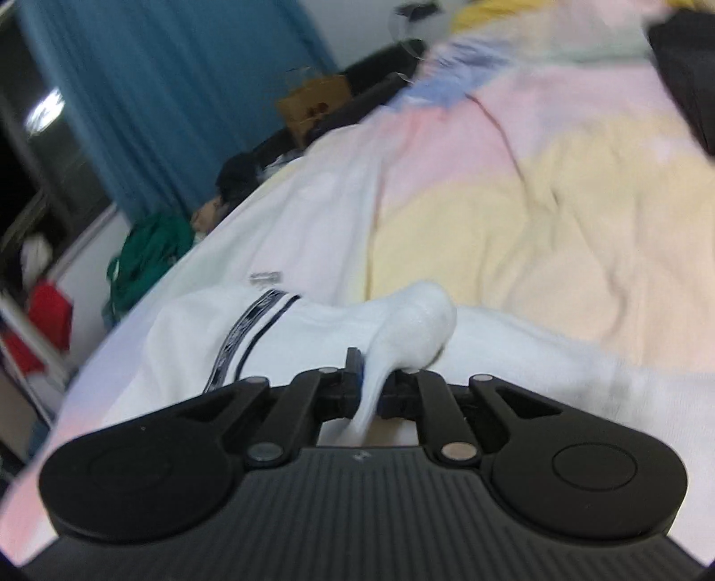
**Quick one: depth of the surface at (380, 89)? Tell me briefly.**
Seen from the camera, the surface at (380, 89) lies at a depth of 869 millimetres.

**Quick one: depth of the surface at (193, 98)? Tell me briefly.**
Seen from the camera, the surface at (193, 98) lies at a depth of 1272 millimetres.

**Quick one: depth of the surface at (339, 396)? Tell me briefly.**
Seen from the camera, the surface at (339, 396) lies at a depth of 94 millimetres.

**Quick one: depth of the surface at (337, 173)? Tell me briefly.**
Seen from the camera, the surface at (337, 173) lies at a depth of 343 millimetres.

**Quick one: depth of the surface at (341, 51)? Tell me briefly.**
Seen from the camera, the surface at (341, 51) lies at a depth of 1554 millimetres.

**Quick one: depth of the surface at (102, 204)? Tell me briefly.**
Seen from the camera, the surface at (102, 204) lies at a depth of 1255 millimetres.

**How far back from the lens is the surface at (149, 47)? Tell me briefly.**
The camera sees the surface at (149, 47) at a depth of 1025 millimetres.

